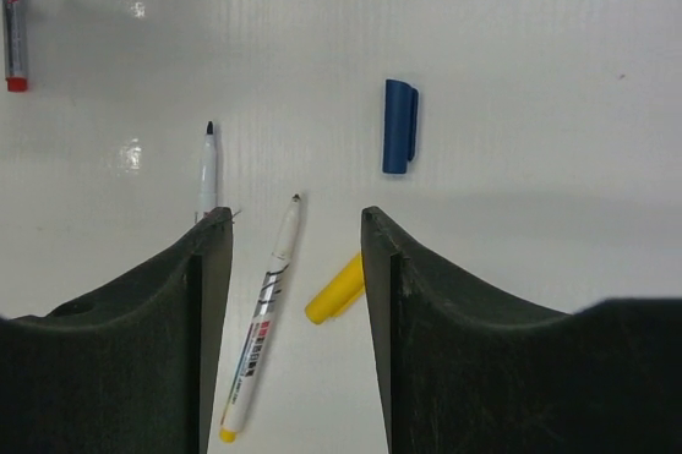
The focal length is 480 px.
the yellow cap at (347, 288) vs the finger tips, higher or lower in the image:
Lower.
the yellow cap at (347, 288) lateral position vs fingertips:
Right: 2.3 cm.
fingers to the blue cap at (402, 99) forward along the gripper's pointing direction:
7.4 cm.
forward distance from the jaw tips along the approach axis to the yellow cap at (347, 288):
1.3 cm.
